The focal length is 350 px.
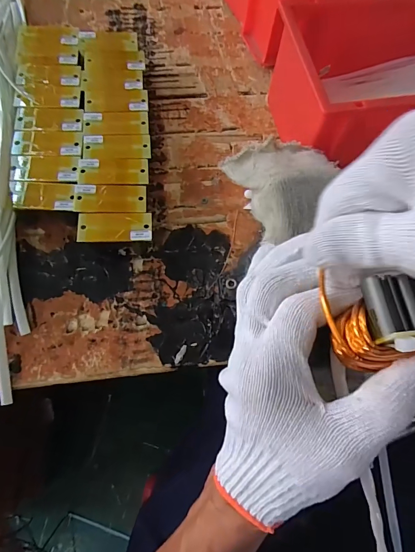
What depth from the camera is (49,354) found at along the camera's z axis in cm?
33.1

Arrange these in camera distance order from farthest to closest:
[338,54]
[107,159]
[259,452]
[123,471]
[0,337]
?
[123,471] > [338,54] > [107,159] > [0,337] > [259,452]

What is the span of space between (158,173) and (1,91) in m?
0.193

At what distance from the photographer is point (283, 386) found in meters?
0.185

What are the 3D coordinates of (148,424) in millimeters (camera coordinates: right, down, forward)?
(-175, 438, 1033)

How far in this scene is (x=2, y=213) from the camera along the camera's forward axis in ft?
1.109

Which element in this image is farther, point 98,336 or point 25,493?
point 25,493

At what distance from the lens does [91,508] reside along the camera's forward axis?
94.3 cm

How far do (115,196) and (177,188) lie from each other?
3.06 inches

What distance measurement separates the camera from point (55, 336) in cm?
33.6

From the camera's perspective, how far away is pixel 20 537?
83.1cm

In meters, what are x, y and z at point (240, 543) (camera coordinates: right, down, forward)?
(0.020, 0.157, 0.206)

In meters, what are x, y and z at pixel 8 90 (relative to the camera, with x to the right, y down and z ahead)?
(-0.223, -0.207, 0.391)

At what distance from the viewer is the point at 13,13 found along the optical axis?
47.1 centimetres

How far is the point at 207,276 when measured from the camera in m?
0.367

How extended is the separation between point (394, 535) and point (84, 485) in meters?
0.949

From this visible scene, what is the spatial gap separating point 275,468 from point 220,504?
50 mm

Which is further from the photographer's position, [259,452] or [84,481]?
[84,481]

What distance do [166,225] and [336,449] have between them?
0.275 meters

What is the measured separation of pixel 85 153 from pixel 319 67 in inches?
11.65

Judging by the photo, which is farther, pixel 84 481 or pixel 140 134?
pixel 84 481

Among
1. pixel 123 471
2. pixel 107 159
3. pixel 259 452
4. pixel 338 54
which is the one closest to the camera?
pixel 259 452

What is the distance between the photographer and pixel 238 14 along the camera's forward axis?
523 millimetres
